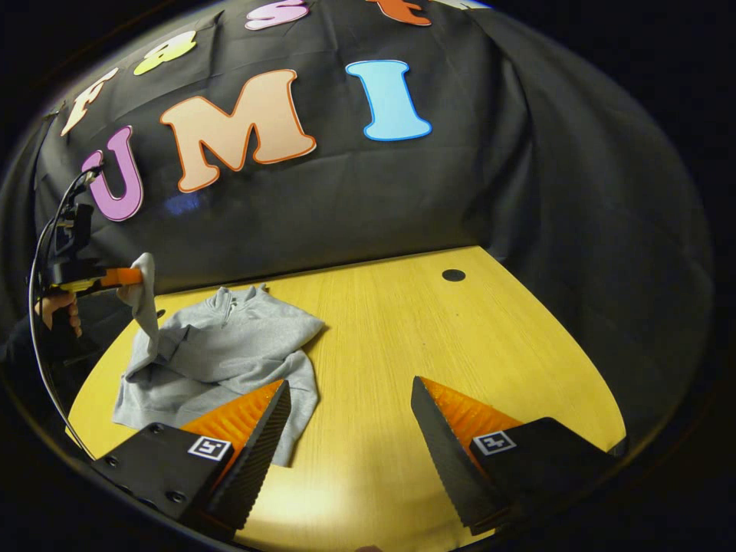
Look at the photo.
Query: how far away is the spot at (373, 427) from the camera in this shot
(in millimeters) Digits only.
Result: 253
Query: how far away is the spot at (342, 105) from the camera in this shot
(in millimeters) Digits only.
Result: 457
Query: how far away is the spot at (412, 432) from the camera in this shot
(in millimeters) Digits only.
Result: 238
